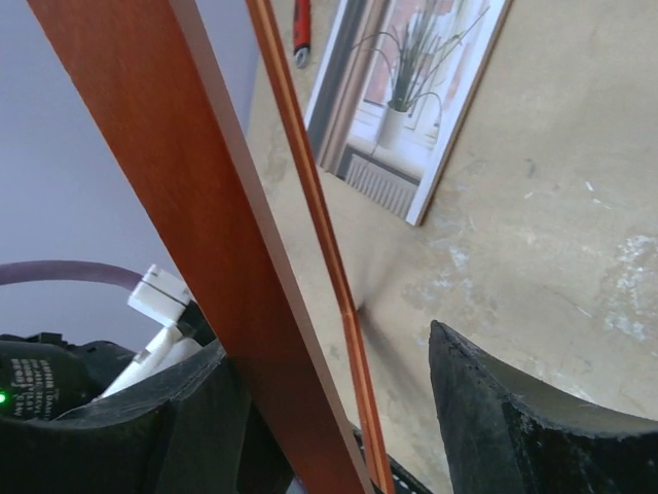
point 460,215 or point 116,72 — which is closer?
point 116,72

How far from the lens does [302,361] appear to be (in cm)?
10.9

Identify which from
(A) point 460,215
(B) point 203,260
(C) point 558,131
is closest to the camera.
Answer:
(B) point 203,260

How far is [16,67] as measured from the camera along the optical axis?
68.6 cm

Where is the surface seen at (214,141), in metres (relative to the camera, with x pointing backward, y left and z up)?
(-0.086, 0.022, 0.020)

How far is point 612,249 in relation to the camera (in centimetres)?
32.5

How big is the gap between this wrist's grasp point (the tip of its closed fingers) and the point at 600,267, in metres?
0.27

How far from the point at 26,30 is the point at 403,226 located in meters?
0.64

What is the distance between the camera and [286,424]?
0.12 m

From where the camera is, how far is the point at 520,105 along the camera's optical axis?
0.40 metres

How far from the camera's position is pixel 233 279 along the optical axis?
0.10m

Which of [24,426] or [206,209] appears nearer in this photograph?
[24,426]

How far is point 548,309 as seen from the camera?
0.36 meters

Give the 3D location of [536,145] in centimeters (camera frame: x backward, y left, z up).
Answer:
(-38.2, -18.1, 8.9)

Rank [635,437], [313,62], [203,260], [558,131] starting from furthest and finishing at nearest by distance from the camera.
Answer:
1. [313,62]
2. [558,131]
3. [203,260]
4. [635,437]

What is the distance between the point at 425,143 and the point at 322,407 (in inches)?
16.22

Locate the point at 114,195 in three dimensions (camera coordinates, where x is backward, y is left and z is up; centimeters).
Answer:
(-79.3, 37.3, 9.0)

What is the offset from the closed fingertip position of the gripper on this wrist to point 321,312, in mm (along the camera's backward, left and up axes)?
(-484, 15, -64)

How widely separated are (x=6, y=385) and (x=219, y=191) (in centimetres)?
15.2

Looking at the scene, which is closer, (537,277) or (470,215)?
(537,277)

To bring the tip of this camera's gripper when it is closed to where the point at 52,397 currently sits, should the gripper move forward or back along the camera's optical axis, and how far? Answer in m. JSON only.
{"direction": "forward", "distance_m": 0.048}

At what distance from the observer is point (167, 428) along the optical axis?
0.233 ft

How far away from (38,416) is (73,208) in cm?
66.5

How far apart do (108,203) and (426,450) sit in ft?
2.15

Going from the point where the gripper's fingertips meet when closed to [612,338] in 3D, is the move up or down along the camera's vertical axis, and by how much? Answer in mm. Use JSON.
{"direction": "down", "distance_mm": 40}

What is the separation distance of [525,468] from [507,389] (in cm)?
2.1

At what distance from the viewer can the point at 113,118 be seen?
85mm
